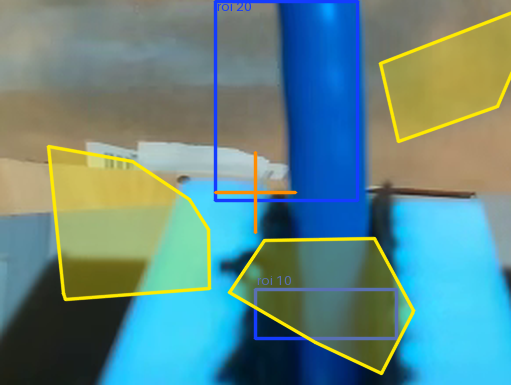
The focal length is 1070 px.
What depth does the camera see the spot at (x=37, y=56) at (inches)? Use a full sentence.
The spot at (x=37, y=56) has a depth from the camera of 13.9 in.
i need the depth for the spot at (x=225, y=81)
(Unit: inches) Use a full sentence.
From the viewpoint of this photo, the spot at (x=225, y=81) is 14.0 in away.
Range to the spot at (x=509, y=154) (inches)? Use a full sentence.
The estimated depth of the spot at (x=509, y=154) from the camera is 15.2 in.
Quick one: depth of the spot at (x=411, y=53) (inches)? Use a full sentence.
The camera is separated from the spot at (x=411, y=53) by 14.1 in.
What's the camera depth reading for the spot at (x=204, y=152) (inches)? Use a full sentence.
The camera sees the spot at (x=204, y=152) at a depth of 15.2 in.
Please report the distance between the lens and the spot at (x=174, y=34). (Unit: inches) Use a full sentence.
The distance from the camera to the spot at (x=174, y=34) comes out to 13.8 in.
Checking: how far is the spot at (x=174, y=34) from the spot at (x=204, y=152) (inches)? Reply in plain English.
Straight-line distance, the spot at (x=174, y=34) to the spot at (x=204, y=152): 2.1 in.
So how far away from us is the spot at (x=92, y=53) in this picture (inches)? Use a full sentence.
The depth of the spot at (x=92, y=53) is 13.9 in.
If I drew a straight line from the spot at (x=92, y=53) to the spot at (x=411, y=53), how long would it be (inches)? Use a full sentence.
Going straight from the spot at (x=92, y=53) to the spot at (x=411, y=53) covers 4.1 in.
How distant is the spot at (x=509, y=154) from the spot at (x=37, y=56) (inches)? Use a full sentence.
A straight line from the spot at (x=37, y=56) to the spot at (x=509, y=154) would be 6.6 in long.
